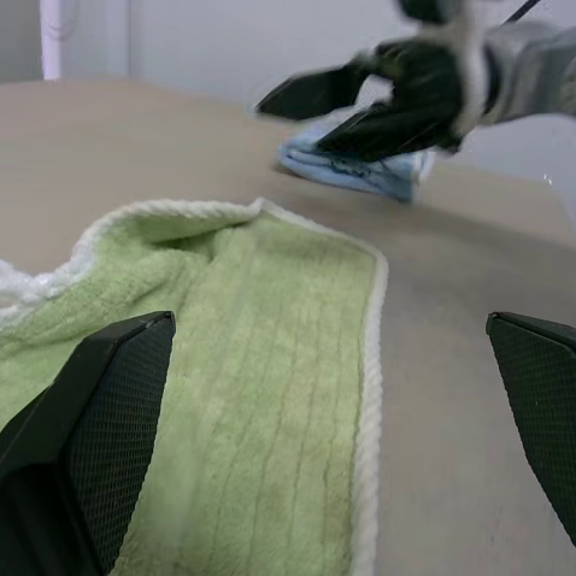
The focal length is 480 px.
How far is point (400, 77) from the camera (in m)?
0.282
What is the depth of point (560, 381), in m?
0.077
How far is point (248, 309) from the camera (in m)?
0.239
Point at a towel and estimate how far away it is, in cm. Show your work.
Position in the image: (393, 177)
Edges: (288, 140), (420, 181)
Size in pixels = √((420 - 288)² + (181 - 140)²) = 138 px
True size ≈ 13.8 cm
Depth = focal length × true size / size in pixels = 480 × 13.8 / 138 = 48.0 cm
